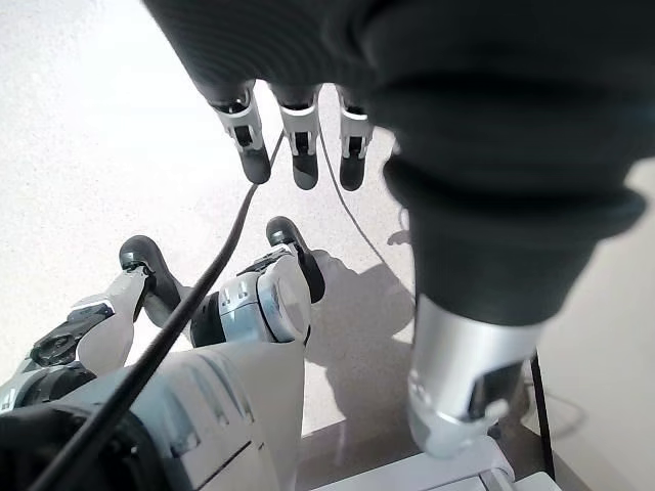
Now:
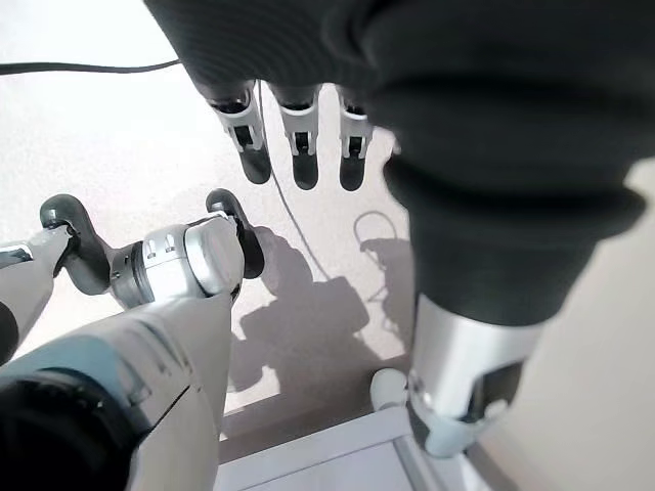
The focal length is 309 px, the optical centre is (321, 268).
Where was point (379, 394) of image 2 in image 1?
hidden
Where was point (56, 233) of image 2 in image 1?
[134, 276]
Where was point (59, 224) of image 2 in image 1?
[137, 265]
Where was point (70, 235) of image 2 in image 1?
[146, 275]
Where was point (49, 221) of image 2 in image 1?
[128, 263]
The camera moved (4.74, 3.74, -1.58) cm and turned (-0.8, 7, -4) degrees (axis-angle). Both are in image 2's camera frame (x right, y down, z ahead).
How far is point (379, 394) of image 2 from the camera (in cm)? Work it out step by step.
In image 1: hidden, so can't triangulate
Depth by eye: about 69.0 cm
